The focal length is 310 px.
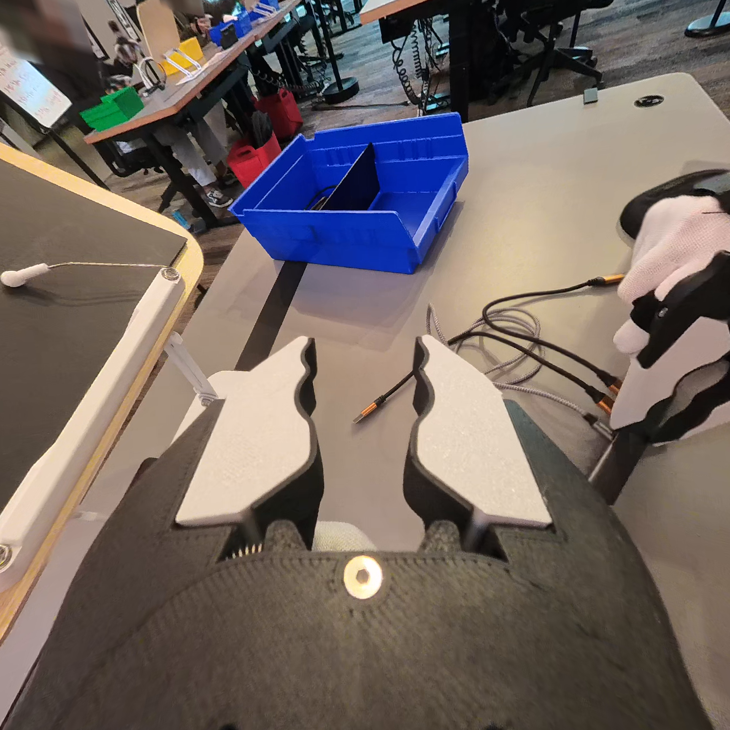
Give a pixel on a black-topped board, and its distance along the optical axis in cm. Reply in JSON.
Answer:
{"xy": [71, 296], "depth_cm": 21.5}

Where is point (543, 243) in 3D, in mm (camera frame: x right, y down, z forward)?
(223, -152, 382)

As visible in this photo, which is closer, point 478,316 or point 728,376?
point 728,376

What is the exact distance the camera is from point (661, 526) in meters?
0.215

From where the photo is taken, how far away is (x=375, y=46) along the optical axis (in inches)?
146.85

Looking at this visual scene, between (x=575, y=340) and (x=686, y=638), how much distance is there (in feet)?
0.736

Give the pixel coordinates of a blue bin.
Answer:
(355, 205)

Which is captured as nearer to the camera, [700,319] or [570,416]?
[700,319]

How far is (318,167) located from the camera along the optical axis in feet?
1.841

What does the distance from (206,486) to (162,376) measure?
1.543 feet

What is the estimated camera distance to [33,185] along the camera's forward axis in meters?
0.237

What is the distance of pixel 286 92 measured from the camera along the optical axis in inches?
108.79

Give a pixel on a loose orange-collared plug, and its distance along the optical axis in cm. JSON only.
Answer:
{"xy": [371, 408], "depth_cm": 31.8}

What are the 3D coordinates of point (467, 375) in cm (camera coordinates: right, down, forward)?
(3.4, 0.3, 10.1)

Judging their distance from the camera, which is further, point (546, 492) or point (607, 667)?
point (546, 492)

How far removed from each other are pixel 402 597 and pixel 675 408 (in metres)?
0.274

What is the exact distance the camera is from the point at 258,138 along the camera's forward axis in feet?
7.299

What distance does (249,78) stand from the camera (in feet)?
10.894

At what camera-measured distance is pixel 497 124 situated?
0.559 m

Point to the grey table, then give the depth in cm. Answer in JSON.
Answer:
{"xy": [533, 178], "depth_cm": 45.2}

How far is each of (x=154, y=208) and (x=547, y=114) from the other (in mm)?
3588
